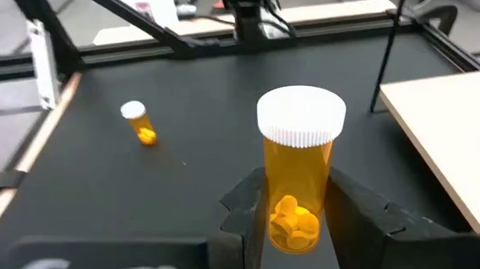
Give the depth of the white cap at [302, 110] relative to the camera.
a: 139 millimeters b: 89 millimeters c: 216 millimeters
b
What width must the gripper clear to close on the white cap at [302, 110]?
a: 59 millimeters b: 86 millimeters c: 40 millimeters d: 27 millimeters
d
How far off is the small bottle at [133, 109] from the white cap at [302, 110]?
a: 326 millimeters b: 31 millimeters c: 68 millimeters d: 149 millimeters
a
